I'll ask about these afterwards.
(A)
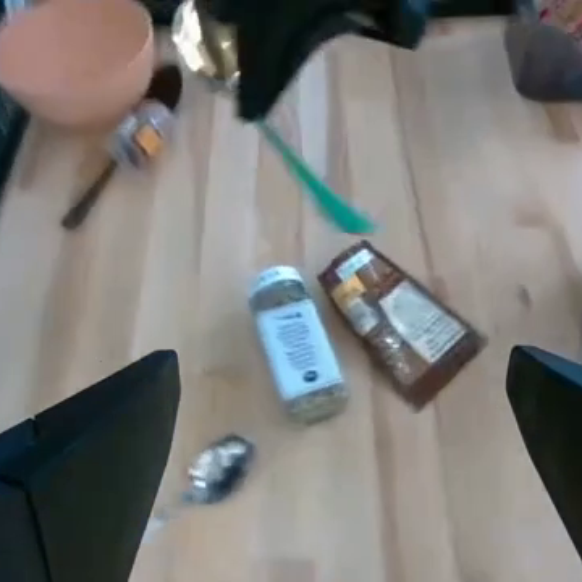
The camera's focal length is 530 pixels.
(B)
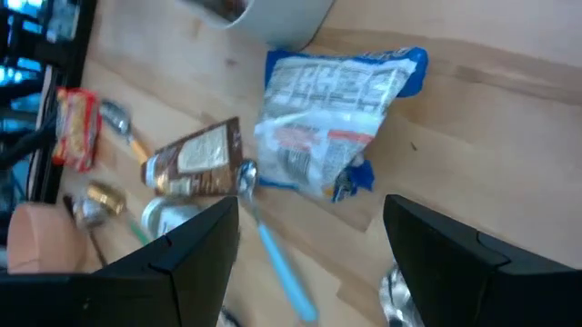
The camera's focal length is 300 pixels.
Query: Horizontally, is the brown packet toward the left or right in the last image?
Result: left
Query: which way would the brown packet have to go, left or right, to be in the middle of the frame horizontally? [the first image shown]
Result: left
